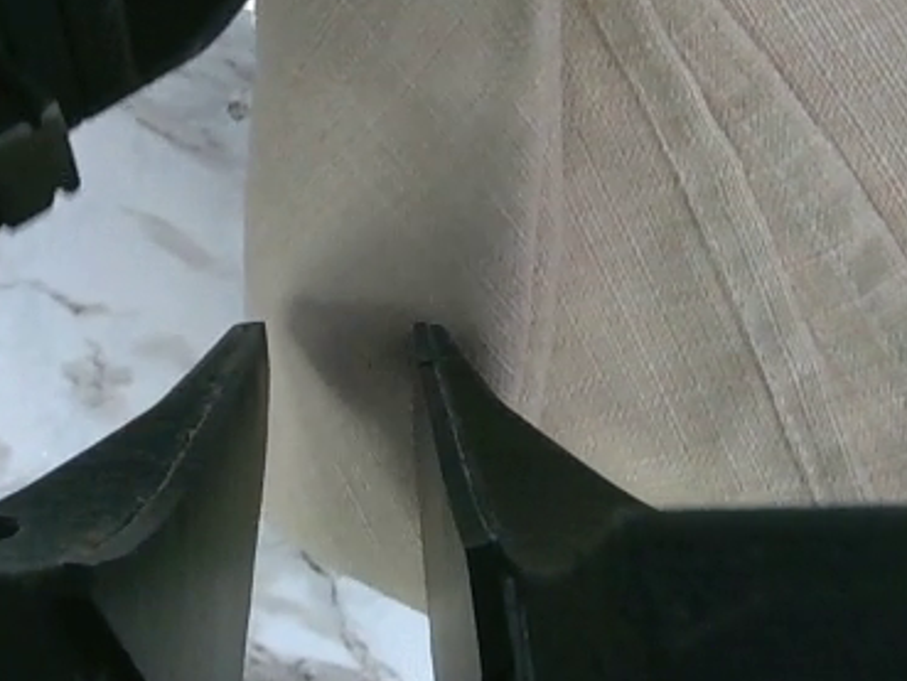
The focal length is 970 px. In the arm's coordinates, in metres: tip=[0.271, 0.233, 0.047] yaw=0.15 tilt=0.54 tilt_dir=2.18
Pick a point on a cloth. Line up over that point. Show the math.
Cloth: at (706, 70)
Going straight down, the gripper lands at: (379, 279)
Error right in the image ~ 0.052 m
Error up in the image ~ 0.040 m
Image right, in the arm's axes = (cos(yaw), sin(yaw)) = (cos(0.15), sin(0.15)) = (0.989, 0.149)
Image up, in the arm's axes = (-sin(yaw), cos(yaw)) = (-0.149, 0.989)
Move = error right * image right + error up * image up = 0.052 * (0.989, 0.149) + 0.040 * (-0.149, 0.989) = (0.045, 0.047) m
New position = tip + move = (0.271, 0.233) + (0.045, 0.047) = (0.316, 0.280) m
Length of the move = sqrt(0.045**2 + 0.047**2) = 0.065 m
Lined up before the move (within 0.02 m)? 0.065 >= 0.02, so no
